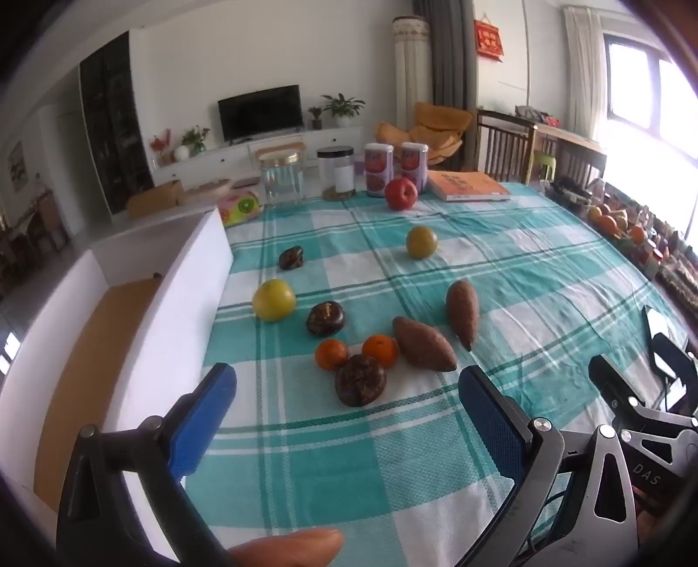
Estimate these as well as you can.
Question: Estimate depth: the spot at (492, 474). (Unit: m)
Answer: The camera is 0.164m from the spot at (492, 474).

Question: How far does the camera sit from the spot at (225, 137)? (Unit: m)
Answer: It's roughly 2.386m from the lens.

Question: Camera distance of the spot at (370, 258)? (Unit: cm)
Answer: The spot at (370, 258) sits about 41.5cm away.

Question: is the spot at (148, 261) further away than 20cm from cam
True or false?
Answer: True

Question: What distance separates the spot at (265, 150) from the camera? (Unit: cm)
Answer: It's 238.3cm away.

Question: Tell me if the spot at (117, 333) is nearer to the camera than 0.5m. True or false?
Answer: True

